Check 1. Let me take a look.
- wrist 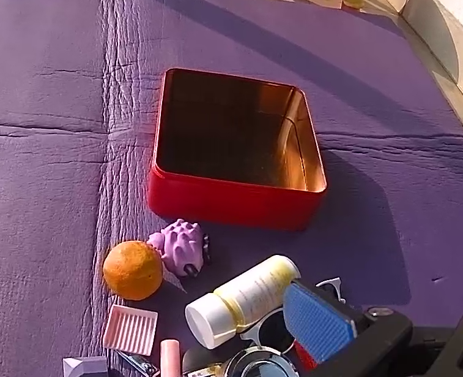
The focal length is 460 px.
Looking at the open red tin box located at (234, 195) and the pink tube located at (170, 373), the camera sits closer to the pink tube.
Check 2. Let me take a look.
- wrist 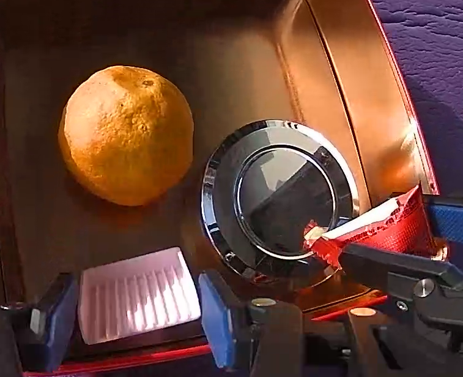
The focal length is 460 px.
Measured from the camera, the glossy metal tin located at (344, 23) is 223mm away.
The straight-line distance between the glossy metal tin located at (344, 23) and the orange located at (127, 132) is 130mm.
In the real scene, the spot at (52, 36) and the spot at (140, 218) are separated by 107mm, point to point.
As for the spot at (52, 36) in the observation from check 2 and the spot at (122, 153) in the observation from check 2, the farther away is the spot at (52, 36) in the observation from check 2.
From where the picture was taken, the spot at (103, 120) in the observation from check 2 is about 163mm away.
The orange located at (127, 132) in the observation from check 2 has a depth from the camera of 164mm.
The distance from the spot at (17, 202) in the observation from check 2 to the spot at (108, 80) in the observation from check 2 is 75mm.
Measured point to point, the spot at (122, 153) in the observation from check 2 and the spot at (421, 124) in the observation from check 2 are 208mm apart.
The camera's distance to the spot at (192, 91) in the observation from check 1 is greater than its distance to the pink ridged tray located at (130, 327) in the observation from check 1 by 163mm.
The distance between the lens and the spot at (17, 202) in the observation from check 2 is 194mm.
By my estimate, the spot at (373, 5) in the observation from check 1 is 1112mm from the camera.
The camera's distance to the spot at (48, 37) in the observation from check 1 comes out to 678mm.
